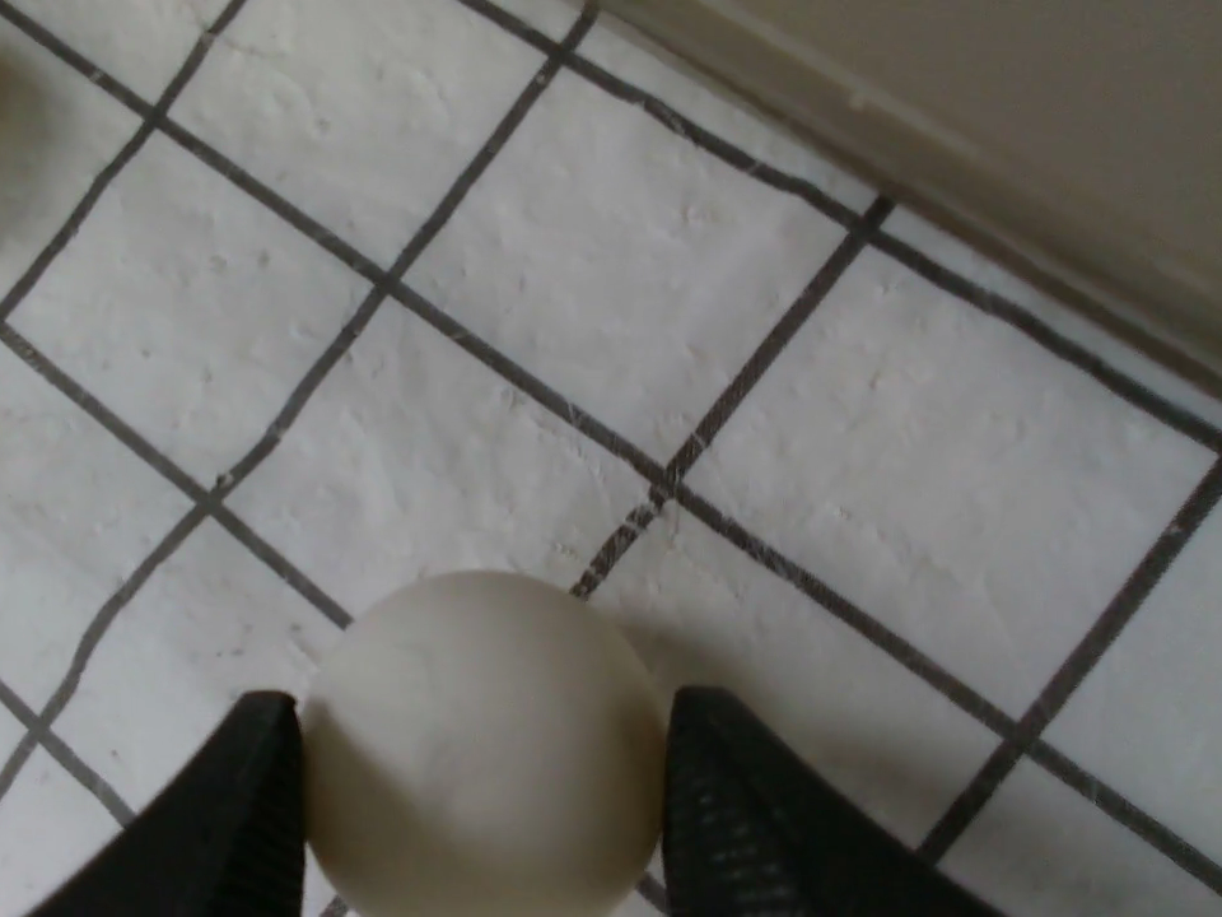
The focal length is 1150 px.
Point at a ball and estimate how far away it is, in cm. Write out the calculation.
Location: (485, 717)
Edge pixels: (306, 744), (663, 744)
Span in the image = 663 - 306 = 357 px
Physical span ≈ 3.4 cm
Depth = focal length * physical span / span in the image = 1150 * 3.4 / 357 = 11.0 cm
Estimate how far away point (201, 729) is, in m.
0.151
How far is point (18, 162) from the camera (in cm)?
17.6
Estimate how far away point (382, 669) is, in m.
0.109
